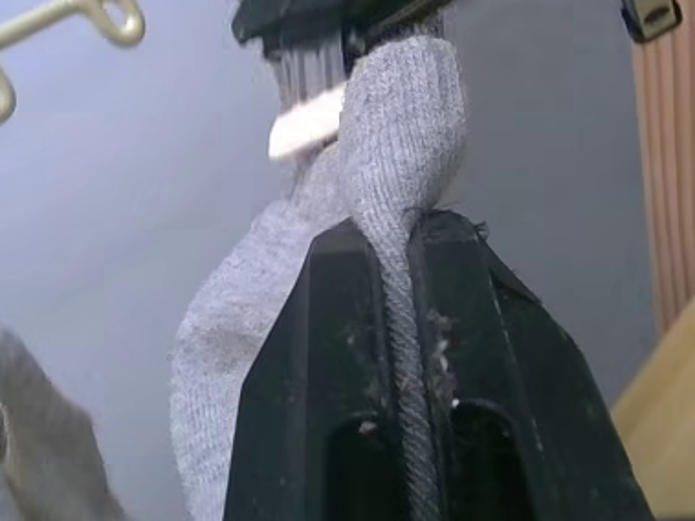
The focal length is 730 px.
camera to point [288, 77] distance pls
~137 mm.
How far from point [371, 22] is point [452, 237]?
~64 mm.
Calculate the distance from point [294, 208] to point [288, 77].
~33 mm.
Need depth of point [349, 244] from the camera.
~90 mm.
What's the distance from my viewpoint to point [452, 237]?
~86 mm.
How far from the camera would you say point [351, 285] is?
~81 mm.
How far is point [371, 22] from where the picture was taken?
~134 mm.
